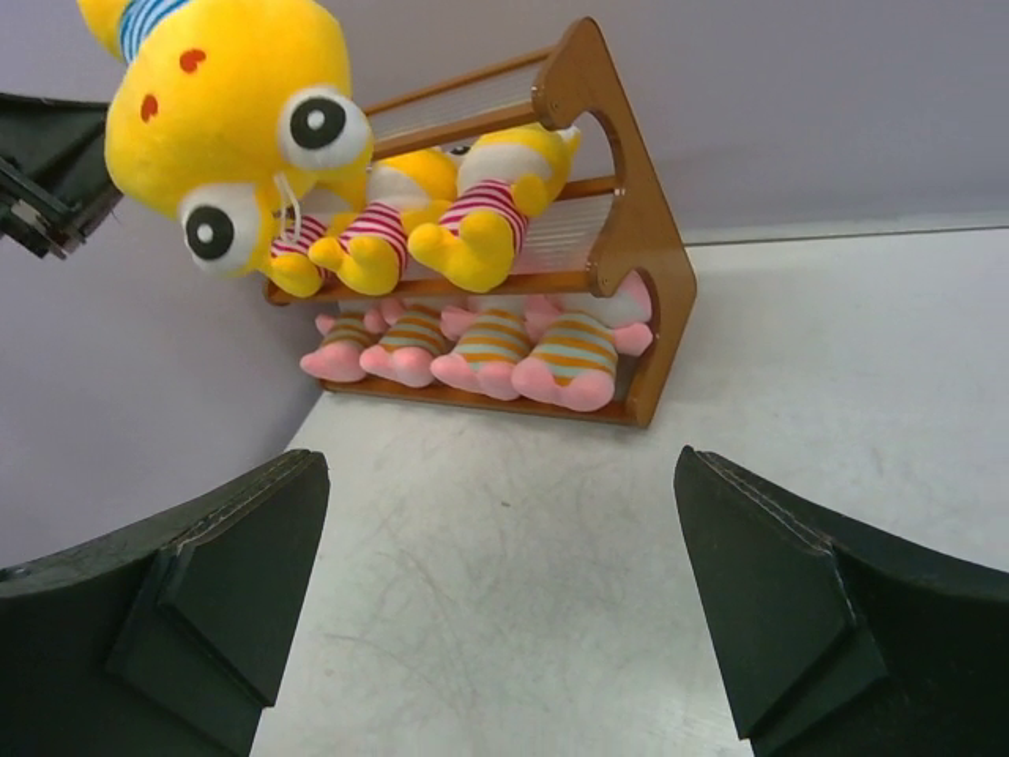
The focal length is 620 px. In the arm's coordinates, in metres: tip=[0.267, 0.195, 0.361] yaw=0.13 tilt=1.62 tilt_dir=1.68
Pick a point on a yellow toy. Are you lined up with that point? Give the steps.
Yellow toy: pixel (232, 111)
Going straight down, the gripper lands: below the image
Gap right in the image ≈ -0.086 m
Gap up in the image ≈ 0.159 m
Image right, in the arm's axes = (cos(yaw), sin(yaw)) = (cos(0.13), sin(0.13)) = (0.992, 0.130)
Image up, in the arm's axes = (-sin(yaw), cos(yaw)) = (-0.130, 0.992)
Move = gap right × image right + gap up × image up = -0.086 × (0.992, 0.130) + 0.159 × (-0.130, 0.992) = (-0.106, 0.147) m
Target = tip + move = (0.267, 0.195) + (-0.106, 0.147) = (0.161, 0.342) m
Length of the move = √((-0.106)² + 0.147²) = 0.181 m
Lined up (within 0.02 m)? 0.181 ≥ 0.02, so no
